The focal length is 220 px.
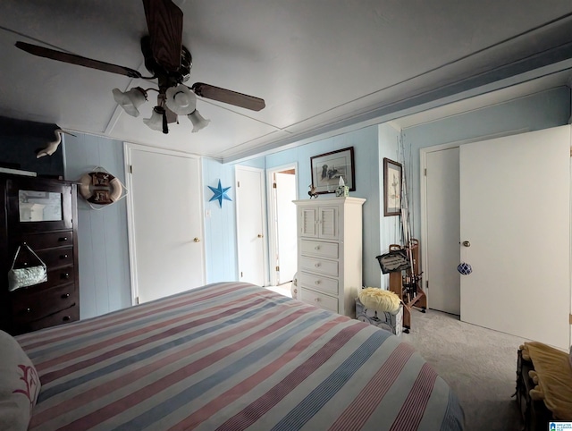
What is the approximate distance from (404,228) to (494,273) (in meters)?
0.94

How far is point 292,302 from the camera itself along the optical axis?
1.44m

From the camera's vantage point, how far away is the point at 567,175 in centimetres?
187

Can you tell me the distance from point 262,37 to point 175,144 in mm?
1993

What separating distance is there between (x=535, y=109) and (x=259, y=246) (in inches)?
146

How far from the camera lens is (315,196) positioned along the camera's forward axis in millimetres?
2975

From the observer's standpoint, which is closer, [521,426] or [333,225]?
[521,426]

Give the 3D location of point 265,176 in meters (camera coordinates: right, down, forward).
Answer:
(-0.36, -0.70, 3.90)

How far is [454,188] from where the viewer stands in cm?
262

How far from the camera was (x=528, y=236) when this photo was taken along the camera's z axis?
6.78ft

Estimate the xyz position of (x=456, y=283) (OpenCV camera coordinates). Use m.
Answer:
(2.07, 0.83, 2.63)

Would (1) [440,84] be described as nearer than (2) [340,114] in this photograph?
Yes

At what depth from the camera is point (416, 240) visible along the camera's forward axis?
286cm

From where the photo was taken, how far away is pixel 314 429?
59 cm

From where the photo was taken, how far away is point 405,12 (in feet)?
3.06

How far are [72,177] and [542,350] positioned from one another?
3.96 metres

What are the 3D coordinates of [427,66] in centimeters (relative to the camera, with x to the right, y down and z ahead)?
(85, -90, 131)

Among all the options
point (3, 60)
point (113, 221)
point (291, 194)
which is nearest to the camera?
point (3, 60)

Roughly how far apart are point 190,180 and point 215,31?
2.25 metres

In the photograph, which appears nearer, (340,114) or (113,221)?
(340,114)

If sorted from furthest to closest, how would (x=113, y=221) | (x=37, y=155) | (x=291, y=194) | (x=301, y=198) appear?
(x=291, y=194)
(x=301, y=198)
(x=113, y=221)
(x=37, y=155)

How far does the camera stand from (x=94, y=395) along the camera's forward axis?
71 cm

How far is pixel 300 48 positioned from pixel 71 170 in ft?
8.07
